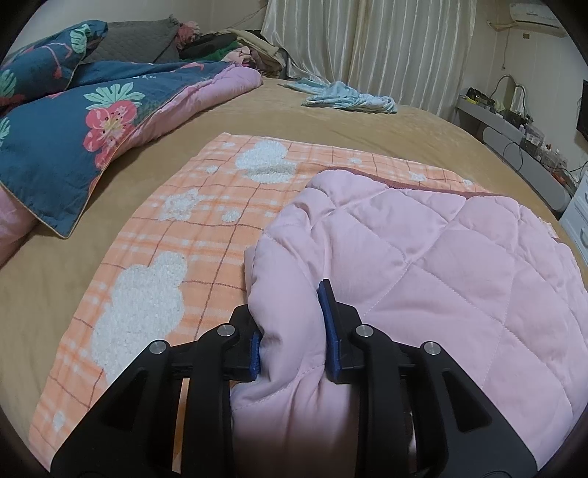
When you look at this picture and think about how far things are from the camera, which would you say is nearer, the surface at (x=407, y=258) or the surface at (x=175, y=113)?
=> surface at (x=407, y=258)
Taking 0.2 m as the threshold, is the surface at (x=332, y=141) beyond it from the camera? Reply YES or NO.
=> YES
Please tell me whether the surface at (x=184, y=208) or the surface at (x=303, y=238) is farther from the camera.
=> surface at (x=184, y=208)
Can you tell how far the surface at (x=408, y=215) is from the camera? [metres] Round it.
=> 0.17
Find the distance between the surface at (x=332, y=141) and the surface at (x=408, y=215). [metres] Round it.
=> 0.33
